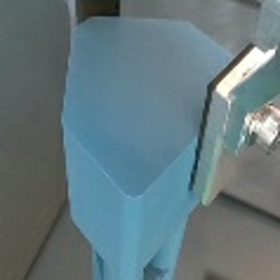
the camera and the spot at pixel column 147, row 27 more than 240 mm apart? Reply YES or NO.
NO
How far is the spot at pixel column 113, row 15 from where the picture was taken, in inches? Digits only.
6.9
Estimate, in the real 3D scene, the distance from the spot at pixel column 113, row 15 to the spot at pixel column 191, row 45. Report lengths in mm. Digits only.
37
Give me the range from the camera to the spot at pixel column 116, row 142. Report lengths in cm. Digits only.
13.5
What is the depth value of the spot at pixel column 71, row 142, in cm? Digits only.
13.8
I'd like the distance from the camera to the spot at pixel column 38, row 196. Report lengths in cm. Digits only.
47.7
